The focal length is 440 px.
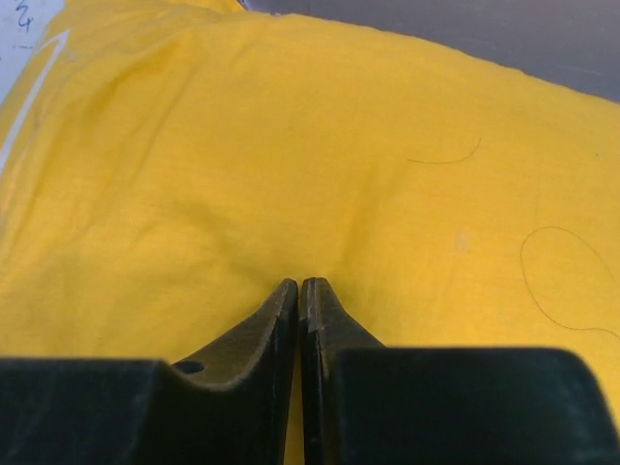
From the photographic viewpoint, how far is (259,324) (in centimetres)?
10.6

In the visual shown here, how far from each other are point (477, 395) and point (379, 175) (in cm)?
14.4

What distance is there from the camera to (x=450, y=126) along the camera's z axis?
18.5 centimetres

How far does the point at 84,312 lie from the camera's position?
0.495ft

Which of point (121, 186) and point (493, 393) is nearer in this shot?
point (493, 393)

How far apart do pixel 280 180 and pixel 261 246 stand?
0.090ft

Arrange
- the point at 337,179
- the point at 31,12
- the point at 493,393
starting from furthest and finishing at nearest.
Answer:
1. the point at 31,12
2. the point at 337,179
3. the point at 493,393

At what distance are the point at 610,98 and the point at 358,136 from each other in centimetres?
40.2

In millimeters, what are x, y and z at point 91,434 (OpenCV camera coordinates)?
(-17, 16, 34)

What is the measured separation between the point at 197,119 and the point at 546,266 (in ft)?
0.493

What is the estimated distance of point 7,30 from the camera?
387 mm

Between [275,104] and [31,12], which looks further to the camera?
[31,12]

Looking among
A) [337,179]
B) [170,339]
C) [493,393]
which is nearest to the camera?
[493,393]

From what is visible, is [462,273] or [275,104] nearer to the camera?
[462,273]

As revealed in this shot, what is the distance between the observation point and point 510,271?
0.164 metres

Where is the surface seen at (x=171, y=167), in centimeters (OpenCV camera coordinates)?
(-5.3, -2.5, 16.7)

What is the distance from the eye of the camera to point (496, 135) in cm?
18.5

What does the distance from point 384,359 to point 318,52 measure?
0.179 meters

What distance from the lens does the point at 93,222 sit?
16.0 cm

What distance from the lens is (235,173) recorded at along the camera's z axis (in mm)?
169

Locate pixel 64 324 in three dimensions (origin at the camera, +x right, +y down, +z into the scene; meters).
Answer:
(-0.084, 0.031, 0.150)

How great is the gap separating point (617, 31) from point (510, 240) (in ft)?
1.095

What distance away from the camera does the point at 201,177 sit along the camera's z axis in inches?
6.57
